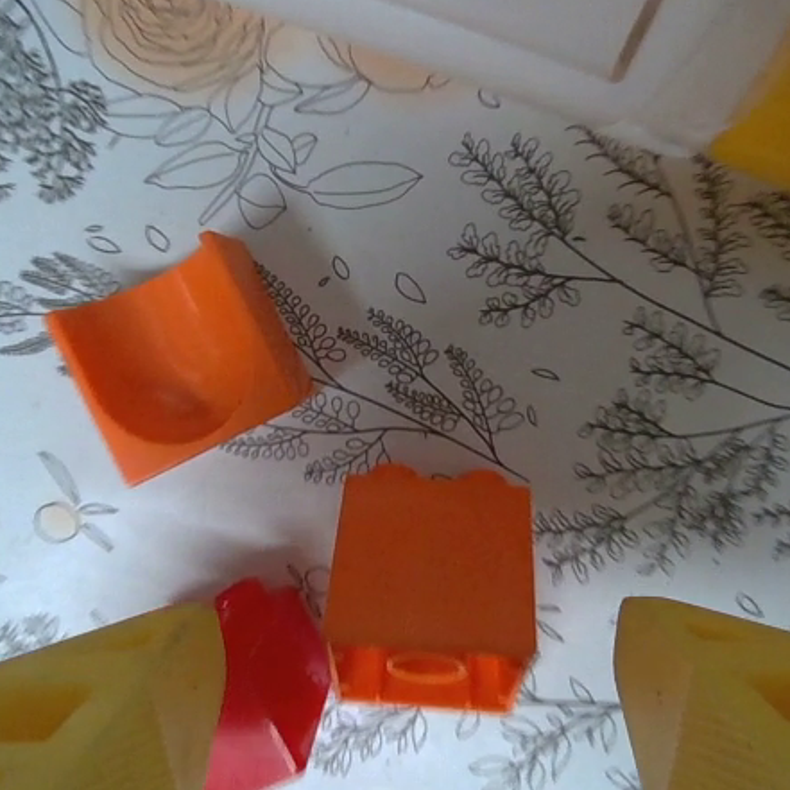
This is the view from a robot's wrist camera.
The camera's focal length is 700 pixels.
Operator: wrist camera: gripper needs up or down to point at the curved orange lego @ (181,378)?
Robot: up
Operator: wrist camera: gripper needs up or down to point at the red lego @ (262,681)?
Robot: down
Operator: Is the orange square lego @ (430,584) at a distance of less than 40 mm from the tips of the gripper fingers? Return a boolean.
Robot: true
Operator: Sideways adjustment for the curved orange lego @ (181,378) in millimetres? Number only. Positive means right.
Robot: -41
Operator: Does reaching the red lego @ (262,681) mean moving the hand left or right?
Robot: left
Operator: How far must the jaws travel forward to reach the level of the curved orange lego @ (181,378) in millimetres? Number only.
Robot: 41
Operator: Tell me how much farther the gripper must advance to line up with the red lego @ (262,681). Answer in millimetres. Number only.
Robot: 12
